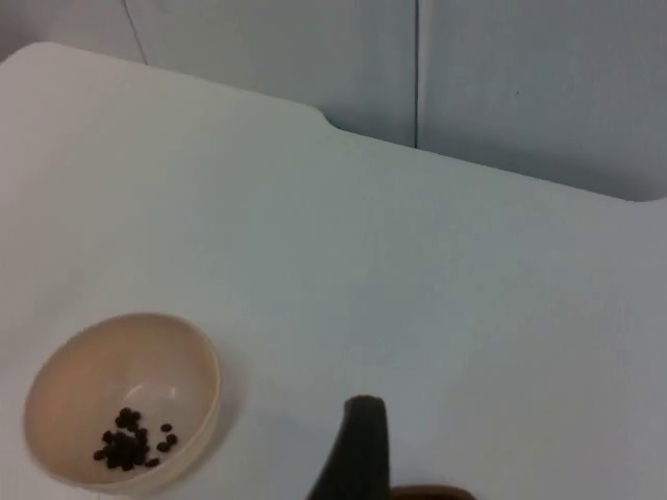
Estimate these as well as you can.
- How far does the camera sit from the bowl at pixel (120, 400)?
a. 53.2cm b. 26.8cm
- a
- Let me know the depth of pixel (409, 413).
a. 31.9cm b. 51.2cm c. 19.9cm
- b
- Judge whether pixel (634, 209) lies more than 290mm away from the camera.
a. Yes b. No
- a
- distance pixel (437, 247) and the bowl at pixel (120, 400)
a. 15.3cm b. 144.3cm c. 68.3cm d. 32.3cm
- d
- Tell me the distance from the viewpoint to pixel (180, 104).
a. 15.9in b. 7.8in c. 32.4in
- c
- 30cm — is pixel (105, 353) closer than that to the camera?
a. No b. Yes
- a
